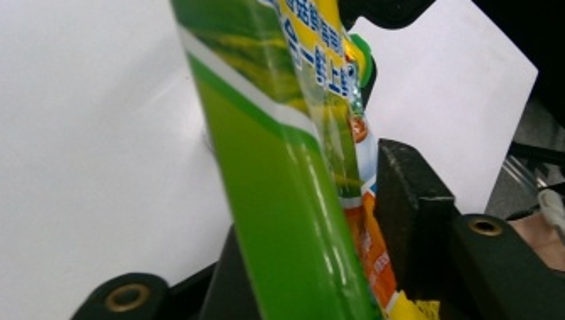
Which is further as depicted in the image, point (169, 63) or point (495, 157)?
point (495, 157)

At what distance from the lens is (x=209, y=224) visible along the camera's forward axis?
0.232 m

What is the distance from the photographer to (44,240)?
20.1 centimetres

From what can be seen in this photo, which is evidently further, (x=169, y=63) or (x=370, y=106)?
(x=370, y=106)

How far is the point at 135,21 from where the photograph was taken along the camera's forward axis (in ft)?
0.843

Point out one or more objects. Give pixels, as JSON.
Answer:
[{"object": "packet", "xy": [292, 216]}]

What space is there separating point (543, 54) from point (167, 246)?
1.378 m

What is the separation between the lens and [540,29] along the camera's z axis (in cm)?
109.2

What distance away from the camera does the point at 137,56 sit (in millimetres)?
250

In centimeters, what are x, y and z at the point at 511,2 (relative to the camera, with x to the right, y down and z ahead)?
(70.8, -48.8, 107.6)

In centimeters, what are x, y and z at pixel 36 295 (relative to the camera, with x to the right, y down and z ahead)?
(-12.3, 6.8, 19.2)

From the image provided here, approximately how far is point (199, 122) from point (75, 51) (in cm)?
8.5

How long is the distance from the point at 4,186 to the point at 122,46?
0.353 ft

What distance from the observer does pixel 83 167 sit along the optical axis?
0.715ft

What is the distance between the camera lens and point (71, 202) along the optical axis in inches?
8.28

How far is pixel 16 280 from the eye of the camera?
7.53 inches

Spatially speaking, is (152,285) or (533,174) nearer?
(152,285)

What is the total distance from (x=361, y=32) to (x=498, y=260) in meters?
0.300
